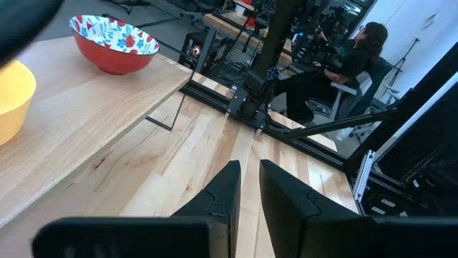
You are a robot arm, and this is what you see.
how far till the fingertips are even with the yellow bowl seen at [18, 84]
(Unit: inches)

4.4

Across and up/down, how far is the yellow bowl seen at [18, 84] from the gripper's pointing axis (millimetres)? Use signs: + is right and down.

-203, -24

